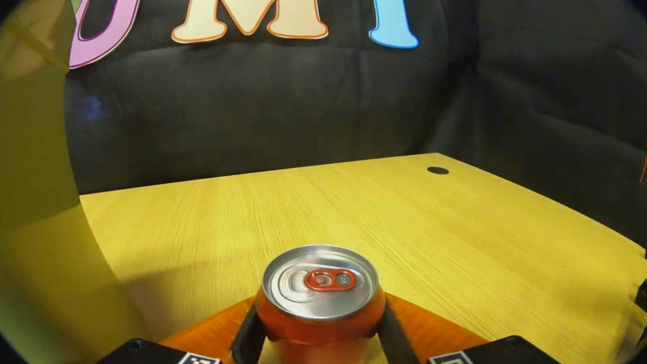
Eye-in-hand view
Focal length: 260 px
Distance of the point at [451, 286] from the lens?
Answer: 0.212m
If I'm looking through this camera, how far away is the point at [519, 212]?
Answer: 0.367m
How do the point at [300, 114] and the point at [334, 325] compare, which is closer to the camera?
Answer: the point at [334, 325]
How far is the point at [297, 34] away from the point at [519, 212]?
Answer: 0.610m
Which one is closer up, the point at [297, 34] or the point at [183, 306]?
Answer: the point at [183, 306]
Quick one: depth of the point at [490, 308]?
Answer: 0.173m
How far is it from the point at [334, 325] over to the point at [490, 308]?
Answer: 0.186m
